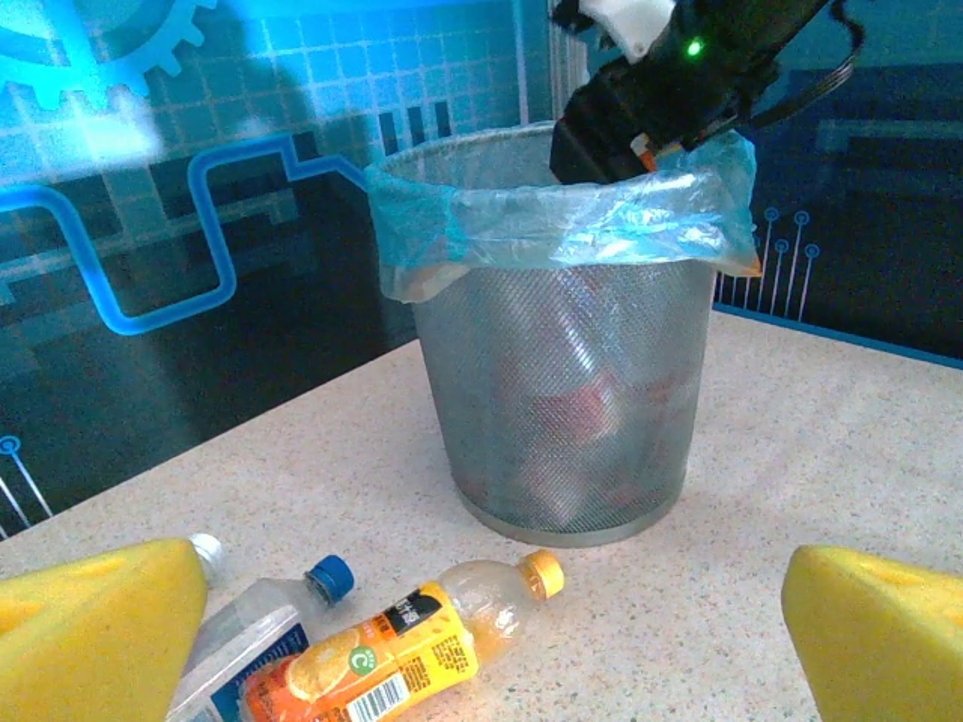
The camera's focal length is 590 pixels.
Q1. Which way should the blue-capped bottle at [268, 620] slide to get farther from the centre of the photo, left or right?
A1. left

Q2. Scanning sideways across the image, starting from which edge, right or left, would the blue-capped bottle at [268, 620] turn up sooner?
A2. left

